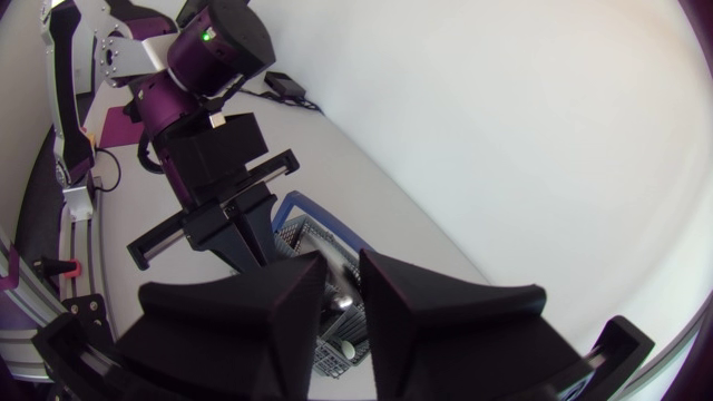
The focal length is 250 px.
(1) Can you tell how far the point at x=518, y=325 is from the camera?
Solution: 0.036 m
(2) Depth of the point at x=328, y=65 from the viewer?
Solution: 1.074 m
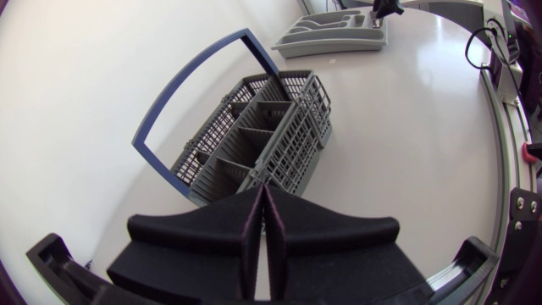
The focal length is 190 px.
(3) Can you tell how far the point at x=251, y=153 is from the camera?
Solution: 0.280 m
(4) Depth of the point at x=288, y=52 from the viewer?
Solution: 0.558 m
